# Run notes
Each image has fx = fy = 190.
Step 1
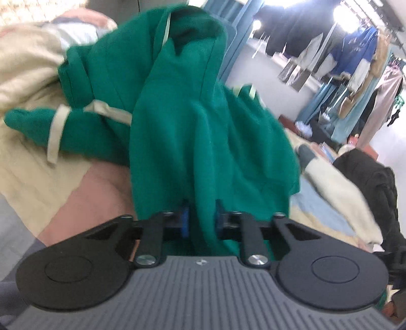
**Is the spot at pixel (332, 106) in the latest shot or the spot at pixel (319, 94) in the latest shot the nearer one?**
the spot at pixel (332, 106) in the latest shot

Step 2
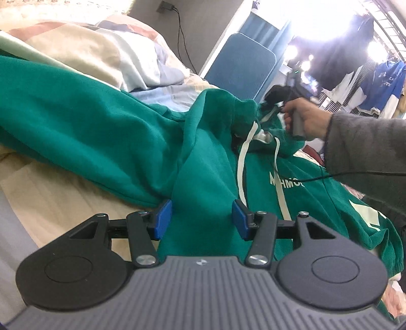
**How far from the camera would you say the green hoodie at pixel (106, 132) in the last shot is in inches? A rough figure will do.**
7 inches

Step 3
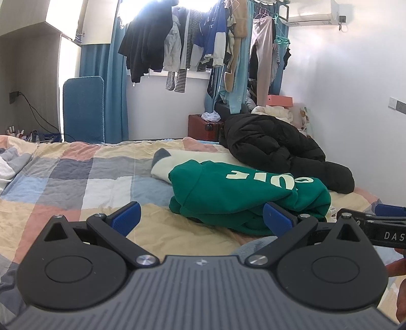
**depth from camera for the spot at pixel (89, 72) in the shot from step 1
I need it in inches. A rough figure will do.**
9 inches

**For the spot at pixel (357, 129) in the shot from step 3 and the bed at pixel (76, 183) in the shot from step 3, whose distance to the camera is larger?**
the spot at pixel (357, 129) in the shot from step 3

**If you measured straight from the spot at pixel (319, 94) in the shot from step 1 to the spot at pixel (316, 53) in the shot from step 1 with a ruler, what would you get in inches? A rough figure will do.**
34 inches

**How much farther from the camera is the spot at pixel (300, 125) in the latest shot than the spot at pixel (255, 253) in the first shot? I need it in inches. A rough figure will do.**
82 inches

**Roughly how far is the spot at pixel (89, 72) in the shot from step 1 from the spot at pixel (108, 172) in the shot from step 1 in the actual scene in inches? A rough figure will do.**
6 inches

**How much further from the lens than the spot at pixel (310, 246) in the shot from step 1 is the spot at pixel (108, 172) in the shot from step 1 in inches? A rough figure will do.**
6 inches

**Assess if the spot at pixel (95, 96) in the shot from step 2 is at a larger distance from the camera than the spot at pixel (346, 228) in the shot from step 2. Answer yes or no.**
no

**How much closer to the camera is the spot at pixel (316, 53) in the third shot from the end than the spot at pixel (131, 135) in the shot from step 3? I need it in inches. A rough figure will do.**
41 inches

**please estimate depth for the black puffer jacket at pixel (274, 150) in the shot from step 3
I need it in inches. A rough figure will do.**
29 inches

